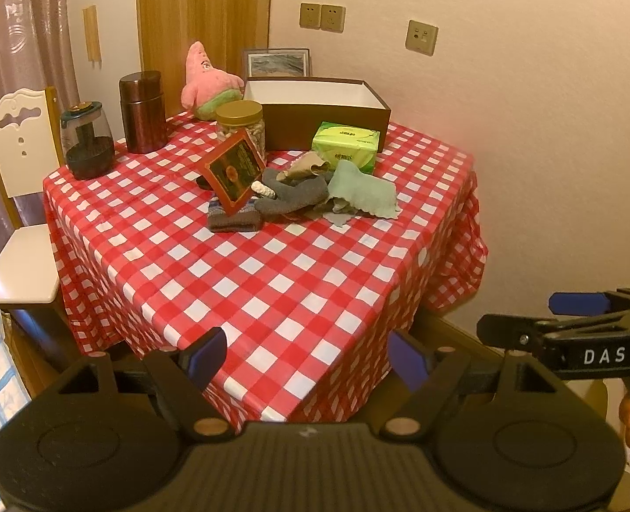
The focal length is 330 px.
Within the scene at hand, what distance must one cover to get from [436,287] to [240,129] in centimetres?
90.4

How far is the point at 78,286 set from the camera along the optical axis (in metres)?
0.770

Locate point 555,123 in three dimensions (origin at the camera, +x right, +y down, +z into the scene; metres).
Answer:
(0.626, -0.341, 0.626)

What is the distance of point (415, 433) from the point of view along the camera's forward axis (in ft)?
0.188

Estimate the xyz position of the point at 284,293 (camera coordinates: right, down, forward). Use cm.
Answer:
(-4.2, 5.1, 44.3)

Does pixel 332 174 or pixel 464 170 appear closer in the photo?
pixel 332 174

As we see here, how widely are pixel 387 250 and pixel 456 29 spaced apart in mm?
649

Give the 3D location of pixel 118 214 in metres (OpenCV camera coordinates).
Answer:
(-0.366, -0.077, 0.528)

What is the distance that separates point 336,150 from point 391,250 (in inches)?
9.59

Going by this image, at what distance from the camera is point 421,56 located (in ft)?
2.475

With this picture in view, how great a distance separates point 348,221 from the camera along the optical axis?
570 mm

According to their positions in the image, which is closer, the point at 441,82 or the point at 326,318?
the point at 326,318

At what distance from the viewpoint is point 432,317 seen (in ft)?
4.119

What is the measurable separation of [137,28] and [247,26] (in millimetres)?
403

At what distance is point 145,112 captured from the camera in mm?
638

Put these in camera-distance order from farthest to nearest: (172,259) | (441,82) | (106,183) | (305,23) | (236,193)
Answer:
(305,23), (441,82), (106,183), (236,193), (172,259)

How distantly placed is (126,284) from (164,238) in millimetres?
107

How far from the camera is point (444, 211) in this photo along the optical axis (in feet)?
2.020

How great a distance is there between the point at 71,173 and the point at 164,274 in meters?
0.462

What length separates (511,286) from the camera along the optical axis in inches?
38.10

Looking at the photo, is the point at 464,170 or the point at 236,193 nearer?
the point at 236,193

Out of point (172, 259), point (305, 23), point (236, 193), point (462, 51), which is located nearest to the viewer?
point (172, 259)

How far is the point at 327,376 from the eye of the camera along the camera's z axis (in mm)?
372
